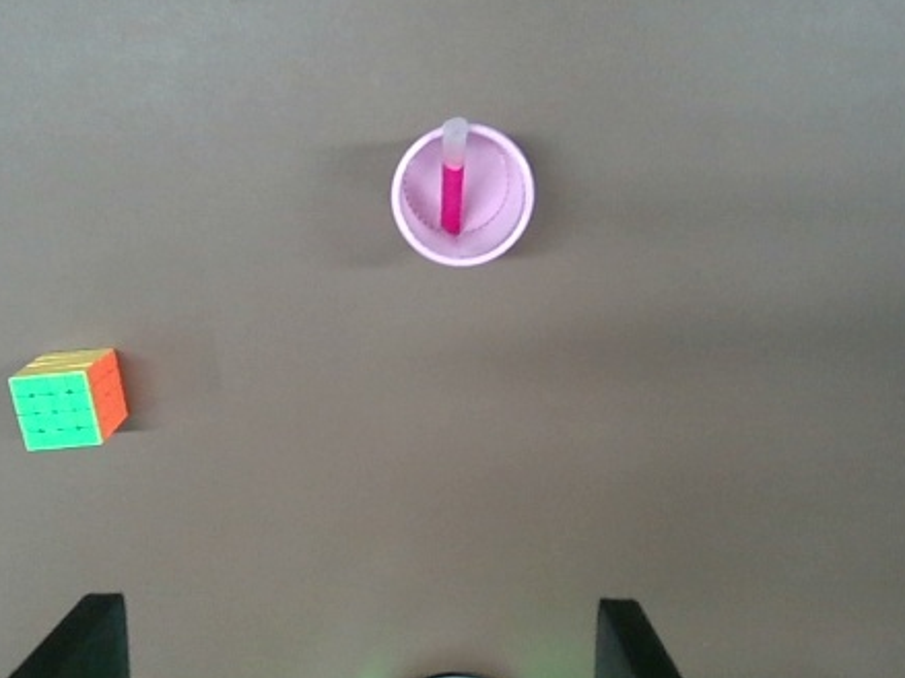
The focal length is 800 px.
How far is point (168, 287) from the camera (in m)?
0.625
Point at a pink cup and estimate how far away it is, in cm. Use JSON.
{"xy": [499, 182], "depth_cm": 57.9}
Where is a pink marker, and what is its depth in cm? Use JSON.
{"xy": [454, 130], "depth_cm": 48.4}
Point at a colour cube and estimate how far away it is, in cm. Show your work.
Pixel: (69, 400)
Opposite edges: (60, 353), (77, 446)
Span in pixels = √((77 − 60)² + (446 − 353)²) = 95 px
Real span ≈ 7.4 cm
Distance from the camera = focal length × real span ÷ span in pixels = 800 × 7.4 ÷ 95 = 62.3 cm
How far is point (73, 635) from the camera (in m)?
0.133
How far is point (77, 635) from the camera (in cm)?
13.3
